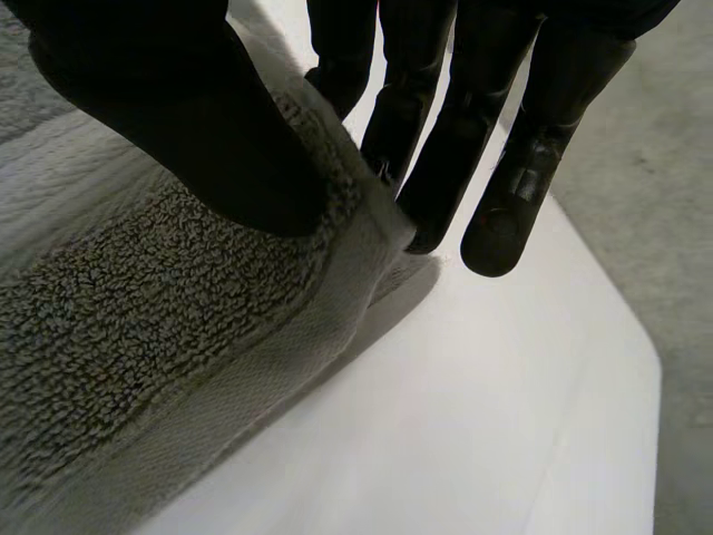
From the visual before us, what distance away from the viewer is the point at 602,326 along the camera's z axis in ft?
1.656

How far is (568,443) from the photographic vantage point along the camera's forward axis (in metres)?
0.345

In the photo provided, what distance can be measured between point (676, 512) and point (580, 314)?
1.442ft

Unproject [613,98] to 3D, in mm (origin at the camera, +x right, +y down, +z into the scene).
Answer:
(315, -200, 526)

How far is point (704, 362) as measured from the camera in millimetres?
569

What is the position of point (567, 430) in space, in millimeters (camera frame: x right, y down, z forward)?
(174, 135, 352)

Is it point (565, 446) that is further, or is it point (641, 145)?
point (641, 145)

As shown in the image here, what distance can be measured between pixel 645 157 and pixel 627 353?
9.37 inches

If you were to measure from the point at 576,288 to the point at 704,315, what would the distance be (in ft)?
0.627

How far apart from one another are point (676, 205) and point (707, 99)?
0.120m

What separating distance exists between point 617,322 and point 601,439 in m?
0.211

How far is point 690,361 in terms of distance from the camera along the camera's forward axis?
22.77 inches

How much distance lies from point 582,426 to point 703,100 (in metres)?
0.389

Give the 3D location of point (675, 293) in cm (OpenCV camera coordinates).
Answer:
(41.7, 3.8, 56.0)

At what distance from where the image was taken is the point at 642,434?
1.445 feet

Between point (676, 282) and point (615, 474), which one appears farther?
point (676, 282)

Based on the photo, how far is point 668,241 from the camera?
0.544 meters

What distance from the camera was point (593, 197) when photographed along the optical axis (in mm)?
576

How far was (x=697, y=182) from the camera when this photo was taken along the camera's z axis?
50.8 centimetres

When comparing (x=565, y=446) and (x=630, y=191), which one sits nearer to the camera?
(x=565, y=446)

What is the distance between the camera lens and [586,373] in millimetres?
422
